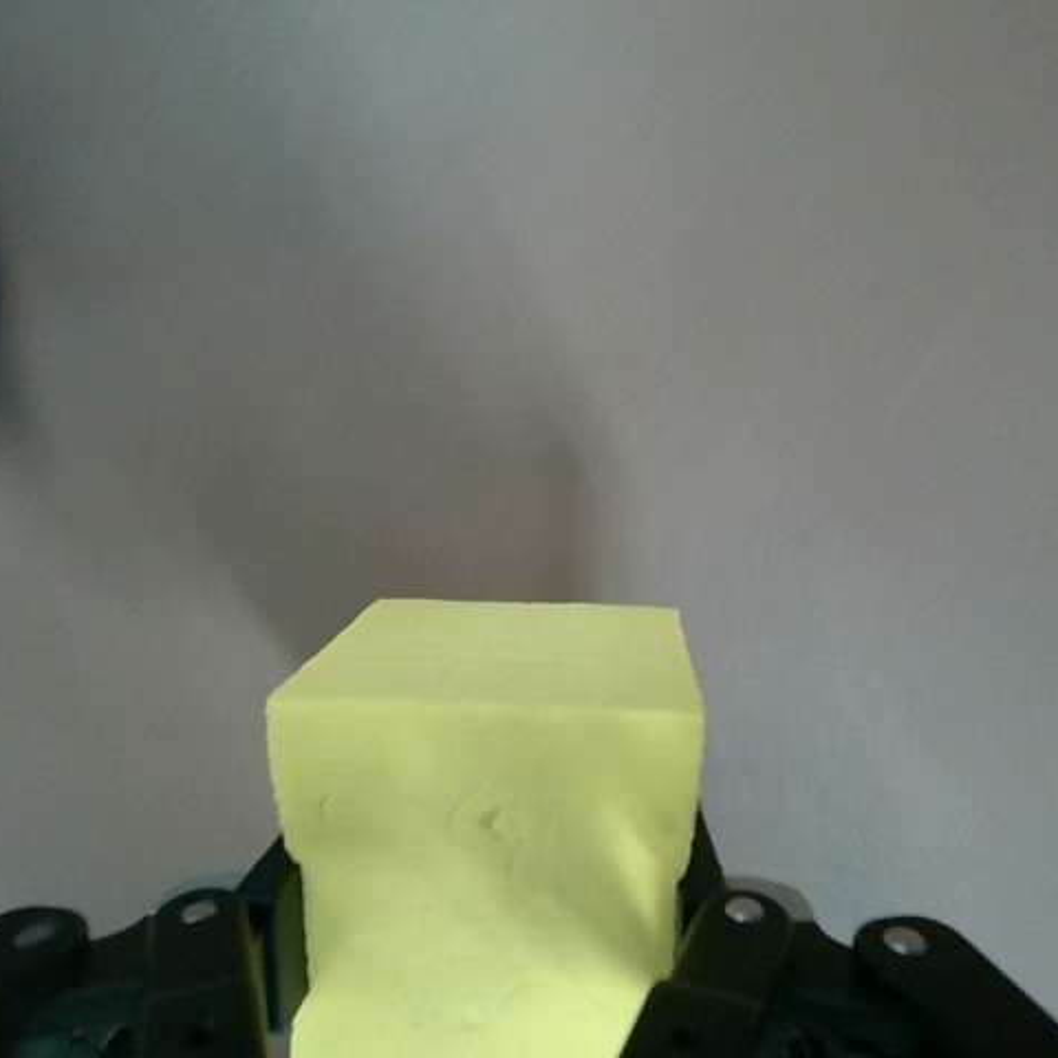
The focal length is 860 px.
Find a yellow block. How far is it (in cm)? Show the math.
Location: (488, 761)
Edge pixels: (283, 828), (691, 828)
Size in the image = 691 − 283 = 408 px
Physical size ≈ 5.9 cm
Distance = focal length × physical size / size in the image = 860 × 5.9 / 408 = 12.4 cm
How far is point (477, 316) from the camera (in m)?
0.202
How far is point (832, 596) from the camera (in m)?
0.217
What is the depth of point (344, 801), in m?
0.122
